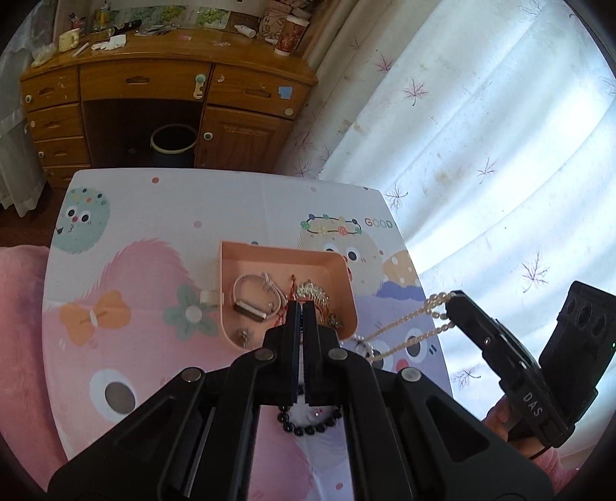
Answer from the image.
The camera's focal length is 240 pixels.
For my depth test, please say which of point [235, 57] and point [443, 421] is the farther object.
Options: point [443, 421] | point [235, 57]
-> point [235, 57]
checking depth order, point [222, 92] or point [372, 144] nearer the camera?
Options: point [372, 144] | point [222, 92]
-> point [372, 144]
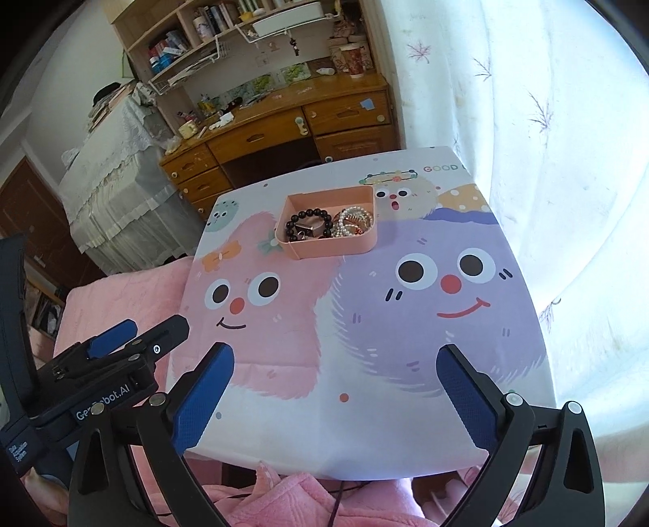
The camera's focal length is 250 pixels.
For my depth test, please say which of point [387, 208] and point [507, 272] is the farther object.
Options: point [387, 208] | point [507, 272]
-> point [387, 208]
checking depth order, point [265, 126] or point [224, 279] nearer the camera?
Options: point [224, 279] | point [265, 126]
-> point [224, 279]
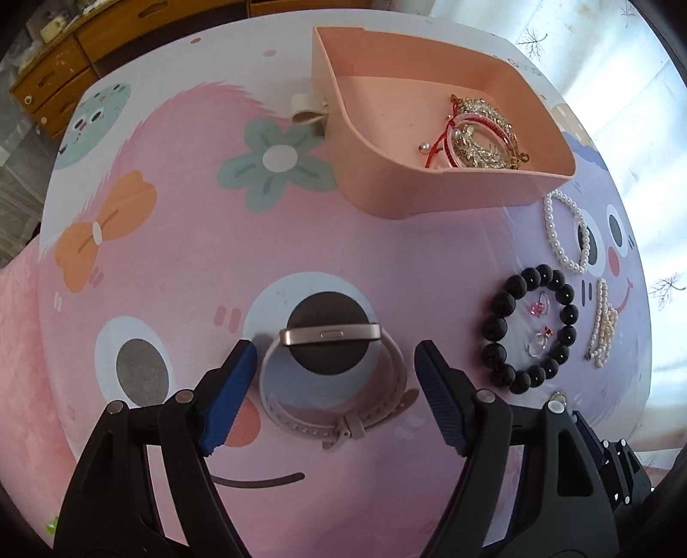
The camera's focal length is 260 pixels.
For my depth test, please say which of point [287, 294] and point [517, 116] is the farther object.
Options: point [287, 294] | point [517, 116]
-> point [517, 116]
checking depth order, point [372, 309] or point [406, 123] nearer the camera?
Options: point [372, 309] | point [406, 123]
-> point [372, 309]
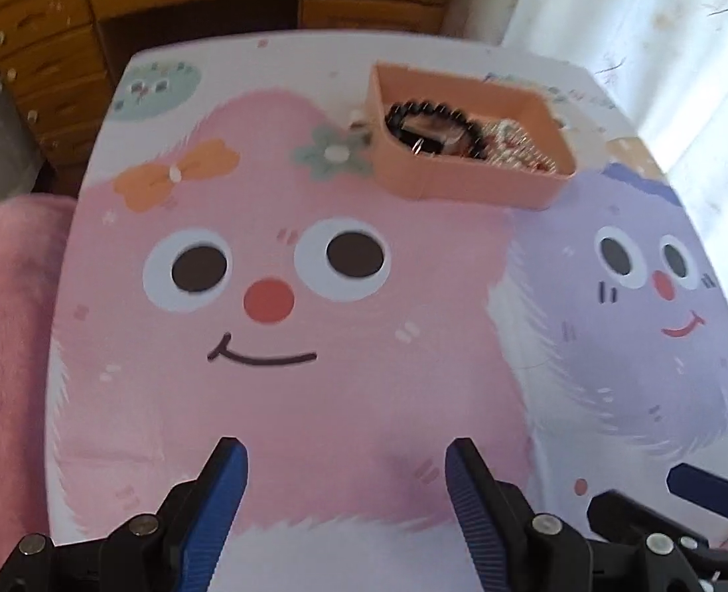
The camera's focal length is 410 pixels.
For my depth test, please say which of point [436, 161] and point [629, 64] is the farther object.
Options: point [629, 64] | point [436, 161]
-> point [629, 64]
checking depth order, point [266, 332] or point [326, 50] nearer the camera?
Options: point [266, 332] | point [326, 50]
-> point [266, 332]
